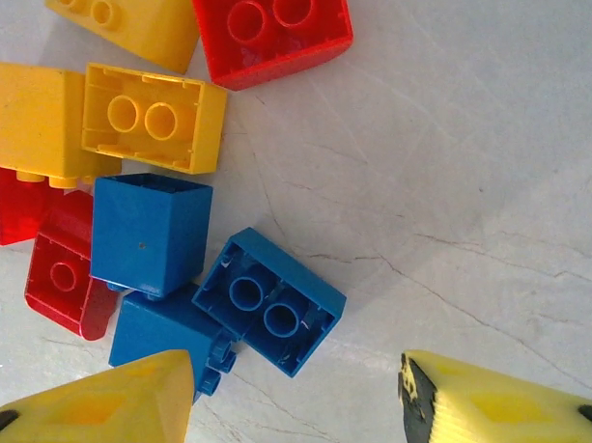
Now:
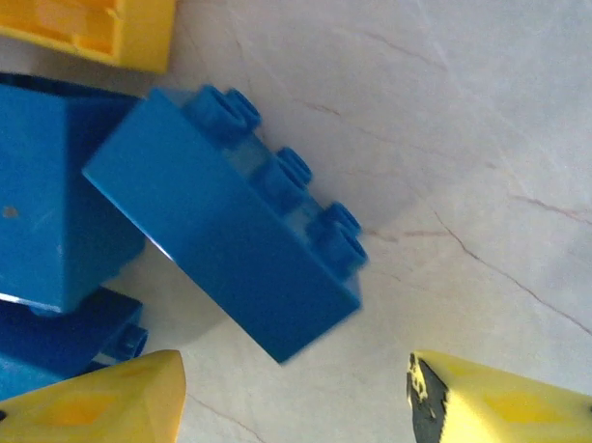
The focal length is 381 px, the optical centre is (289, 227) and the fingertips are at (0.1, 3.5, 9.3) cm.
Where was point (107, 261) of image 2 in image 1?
[192, 269]
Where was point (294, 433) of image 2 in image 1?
[296, 399]
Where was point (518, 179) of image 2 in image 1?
[417, 223]
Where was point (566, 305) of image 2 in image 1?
[463, 304]
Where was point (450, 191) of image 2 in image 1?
[378, 231]
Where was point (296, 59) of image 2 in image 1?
[284, 160]
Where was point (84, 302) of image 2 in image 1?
[174, 293]
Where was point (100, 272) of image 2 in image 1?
[188, 275]
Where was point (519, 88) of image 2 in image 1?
[408, 171]
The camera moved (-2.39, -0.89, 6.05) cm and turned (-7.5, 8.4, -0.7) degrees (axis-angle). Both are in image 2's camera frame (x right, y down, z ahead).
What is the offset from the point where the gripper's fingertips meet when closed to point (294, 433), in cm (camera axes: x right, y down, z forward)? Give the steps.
In image 1: (296, 399)
Lens distortion: small
With the camera's turn undone = (296, 399) rotated by (7.5, -8.4, 0.7) degrees = (239, 343)
Disparity in y = 343 - 433 = -90 px
Pixels from centre = 343 - 227 = 116 px
Depth = (focal length · move down - pixels from centre · move ahead) / disparity = (381 · (-0.89) - 116 · 6.05) / (-90) = (-339.09 - 701.8) / (-90) = -1040.89 / (-90) = 11.6 cm
Right of the camera = (x - centre x) · depth / focal length = (294 - 289) · 11.6 / 381 = 0.2 cm
Down from the camera = (y - centre y) · depth / focal length = (433 - 227) · 11.6 / 381 = 6.3 cm
From the fingertips = (right, down, depth) - fingertips = (0.2, 6.3, 11.6) - (0.1, 3.5, 9.3) = (0.1, 2.8, 2.3) cm
If I closed now, would that point be between the fingertips? no
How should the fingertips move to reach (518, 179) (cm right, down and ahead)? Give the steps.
In image 1: (417, 223)
Lens distortion: small
With the camera's turn undone = (417, 223) rotated by (7.5, -8.4, 0.7) degrees = (359, 175)
Disparity in x = 359 - 518 = -159 px
Pixels from centre = 359 - 289 = 70 px
Depth = (focal length · move right - pixels from centre · move ahead) / disparity = (381 · (-2.39) - 70 · 6.05) / (-159) = (-910.59 - 423.5) / (-159) = -1334.09 / (-159) = 8.4 cm
Right of the camera = (x - centre x) · depth / focal length = (518 - 289) · 8.4 / 381 = 5.0 cm
Down from the camera = (y - centre y) · depth / focal length = (179 - 227) · 8.4 / 381 = -1.1 cm
From the fingertips = (right, down, depth) - fingertips = (5.0, -1.1, 8.4) - (0.1, 3.5, 9.3) = (4.9, -4.6, -0.9) cm
If I closed now, would that point be between the fingertips? no
